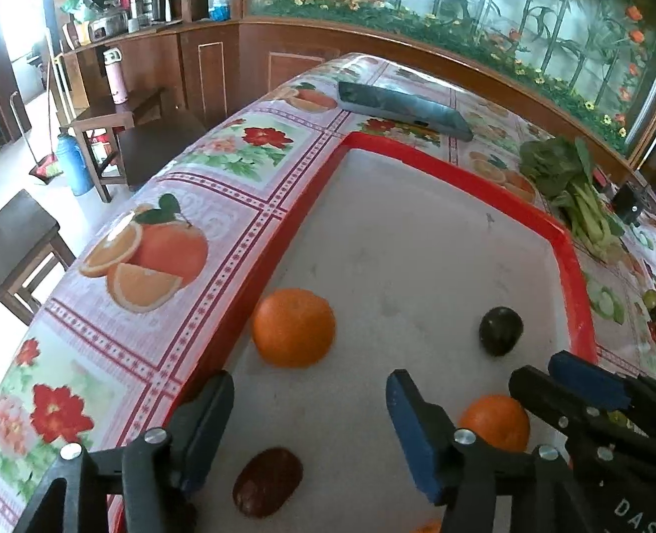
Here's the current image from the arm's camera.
Measured from the camera, the closer of the red-rimmed tray near x=558, y=231 and the brown-red fruit near x=267, y=482 is the brown-red fruit.
The camera is separated from the point at x=482, y=252 by 20.3 cm.
From where the picture was taken, the dark phone near x=401, y=109 is about 31.2 cm away.
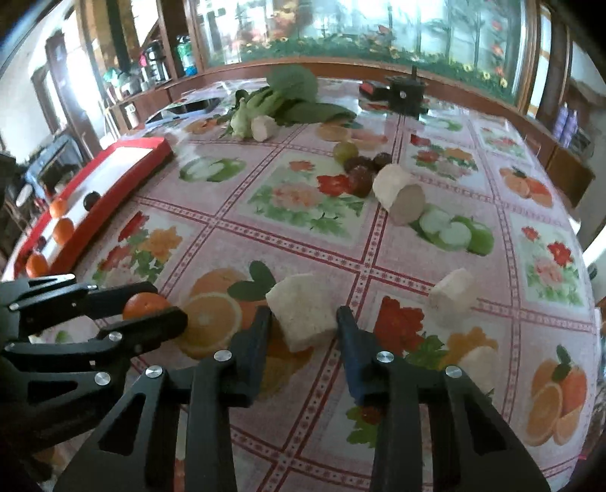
Measured from the camera, the closer of the point at x=324, y=304 and the point at x=216, y=134 is the point at x=324, y=304.
The camera is separated from the point at x=479, y=143 by 23.9 cm.
From where the picture was taken, the white cut chunk near x=299, y=303 is about 11.3 cm away.
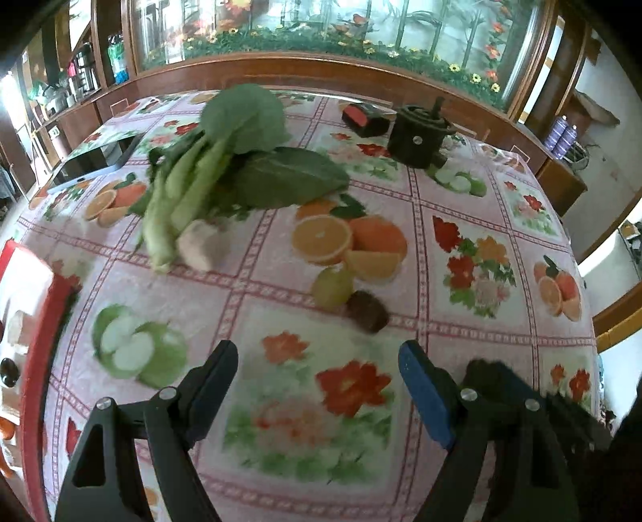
Measured from the camera, the closer of the point at x=437, y=186 and the point at x=139, y=296 is the point at x=139, y=296.
The camera is separated from the point at x=290, y=463 by 10.3 cm.
From where the picture was taken, the point at x=177, y=396 is about 6.7 cm away.
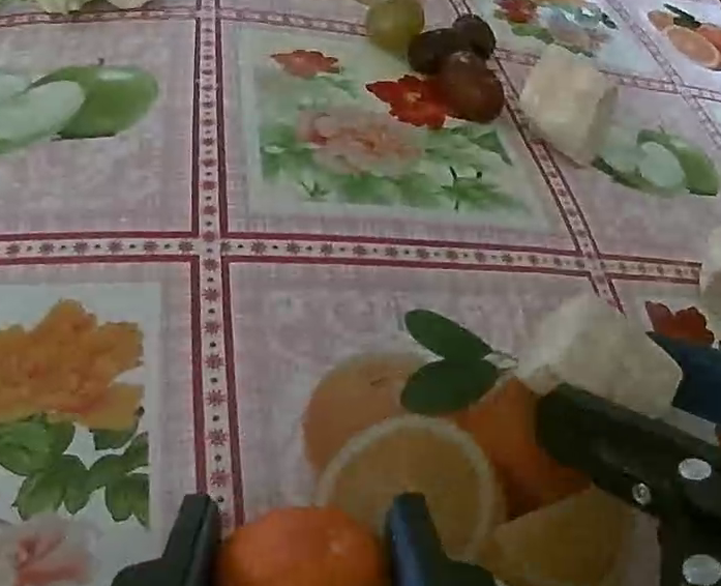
Measured from the camera, the closer of the point at x=710, y=476 and the green fruit near x=395, y=21 is the point at x=710, y=476.
The camera is separated from the point at x=565, y=344 by 15.1 cm.
From where the picture was taken, the point at x=540, y=295 is about 18.5 cm away.
